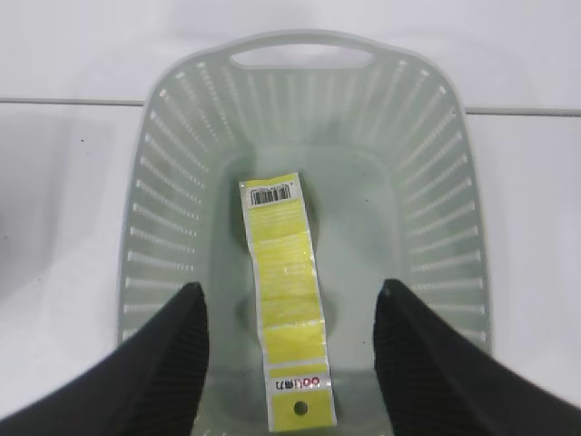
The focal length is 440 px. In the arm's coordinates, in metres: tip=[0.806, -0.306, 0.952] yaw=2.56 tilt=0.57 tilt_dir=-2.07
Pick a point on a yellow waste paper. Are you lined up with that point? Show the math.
Yellow waste paper: pixel (289, 311)
Where the gripper would land: (295, 277)
Offset right in the picture: about -0.004 m
Offset up in the picture: about -0.019 m
Picture right, in the arm's axes = (cos(yaw), sin(yaw)) = (cos(2.56), sin(2.56)) = (-0.836, 0.549)
Picture up, in the arm's axes = (-sin(yaw), cos(yaw)) = (-0.549, -0.836)
Move = offset right * picture right + offset up * picture up = -0.004 * (-0.836, 0.549) + (-0.019) * (-0.549, -0.836) = (0.014, 0.014) m
Target = tip + move = (0.806, -0.306) + (0.014, 0.014) = (0.820, -0.292) m
Distance to move = sqrt(0.014^2 + 0.014^2) = 0.01980 m
Lined up (within 0.02 m)? 0.01980 < 0.02, so yes
